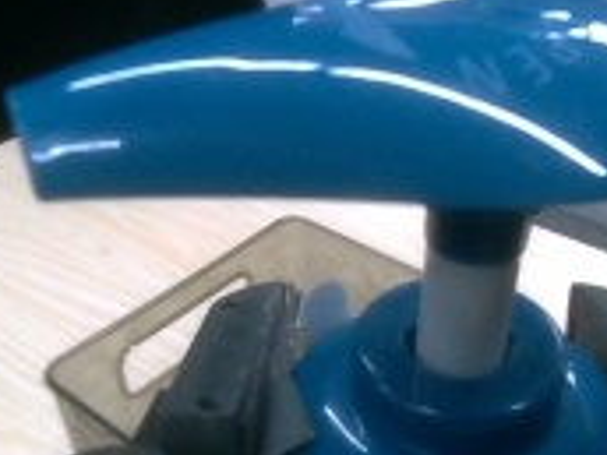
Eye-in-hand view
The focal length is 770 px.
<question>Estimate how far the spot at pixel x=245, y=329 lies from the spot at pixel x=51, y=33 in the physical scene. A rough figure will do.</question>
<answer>1278 mm</answer>
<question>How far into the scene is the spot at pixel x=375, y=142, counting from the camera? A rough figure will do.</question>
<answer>55 mm</answer>
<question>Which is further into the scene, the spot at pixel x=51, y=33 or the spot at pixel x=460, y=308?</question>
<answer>the spot at pixel x=51, y=33</answer>
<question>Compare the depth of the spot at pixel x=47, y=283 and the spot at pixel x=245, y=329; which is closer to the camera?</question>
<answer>the spot at pixel x=245, y=329</answer>
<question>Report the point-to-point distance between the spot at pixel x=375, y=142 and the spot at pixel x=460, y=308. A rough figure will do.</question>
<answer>20 mm</answer>
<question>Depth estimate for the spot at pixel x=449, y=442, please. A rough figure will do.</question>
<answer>69 mm</answer>
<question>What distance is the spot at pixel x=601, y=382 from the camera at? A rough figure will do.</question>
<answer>81 mm</answer>
